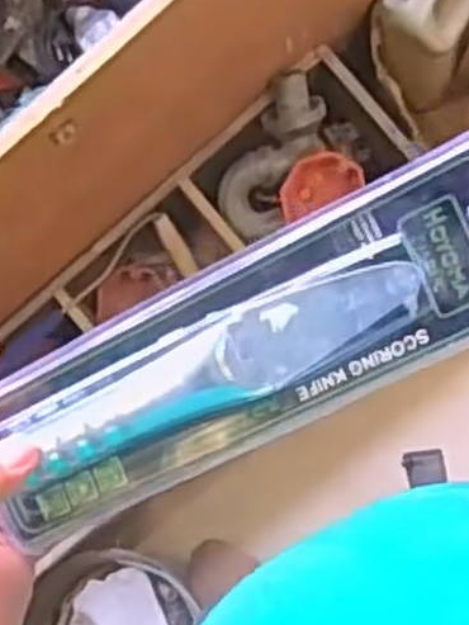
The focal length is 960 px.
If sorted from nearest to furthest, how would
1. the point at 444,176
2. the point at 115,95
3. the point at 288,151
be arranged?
1. the point at 444,176
2. the point at 115,95
3. the point at 288,151

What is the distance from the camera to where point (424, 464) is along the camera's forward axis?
611 mm

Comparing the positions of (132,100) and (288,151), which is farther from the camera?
(288,151)

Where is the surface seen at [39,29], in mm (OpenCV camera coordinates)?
(-260, -367, 1352)

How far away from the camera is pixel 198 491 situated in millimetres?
1475

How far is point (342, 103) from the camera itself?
1292 millimetres

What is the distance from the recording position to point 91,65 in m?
0.931

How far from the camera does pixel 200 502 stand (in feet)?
4.829

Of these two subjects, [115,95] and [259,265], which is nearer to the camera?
[259,265]

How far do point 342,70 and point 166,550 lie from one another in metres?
0.726

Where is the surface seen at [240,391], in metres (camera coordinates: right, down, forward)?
(0.002, 0.035, 0.427)

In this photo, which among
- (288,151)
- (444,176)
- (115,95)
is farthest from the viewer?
(288,151)

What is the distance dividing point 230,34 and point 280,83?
170 mm

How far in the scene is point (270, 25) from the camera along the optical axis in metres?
1.127

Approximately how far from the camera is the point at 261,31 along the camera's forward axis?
112.0 centimetres

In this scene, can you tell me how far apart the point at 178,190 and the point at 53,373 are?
2.700 feet

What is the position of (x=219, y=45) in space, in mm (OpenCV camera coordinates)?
(-17, -272, 1069)

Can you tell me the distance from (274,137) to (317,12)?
14.9cm

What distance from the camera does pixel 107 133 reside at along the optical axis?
3.394 feet

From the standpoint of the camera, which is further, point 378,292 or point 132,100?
point 132,100

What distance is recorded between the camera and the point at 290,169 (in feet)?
4.121

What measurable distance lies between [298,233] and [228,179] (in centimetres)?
85.5

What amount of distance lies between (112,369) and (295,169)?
0.810 m
